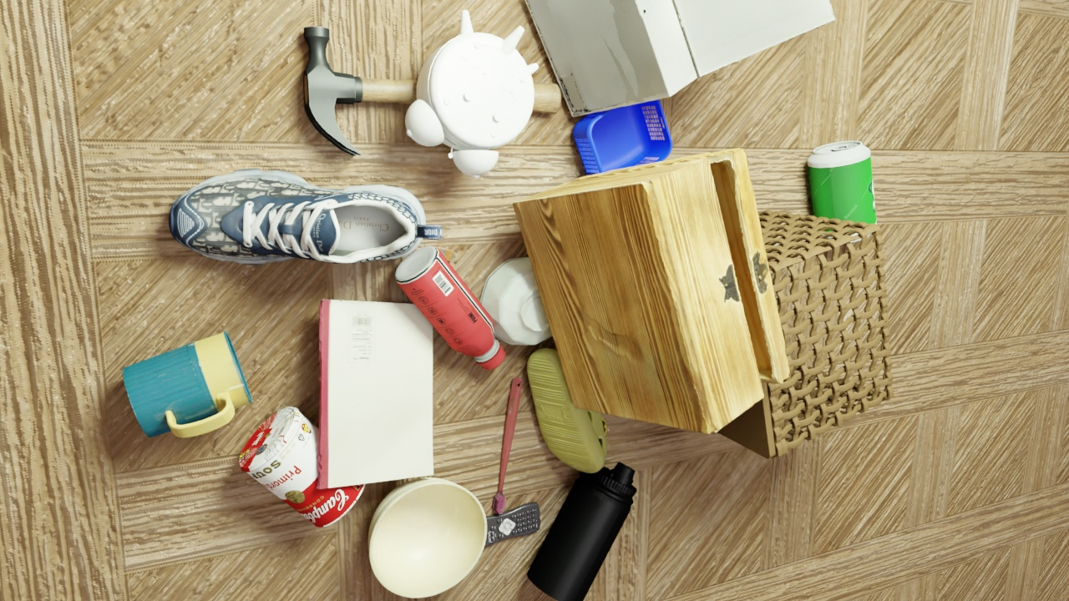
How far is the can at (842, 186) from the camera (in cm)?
115.4
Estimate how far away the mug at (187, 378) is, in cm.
79.5
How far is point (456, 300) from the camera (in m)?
0.898
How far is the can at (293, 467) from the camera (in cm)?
87.6
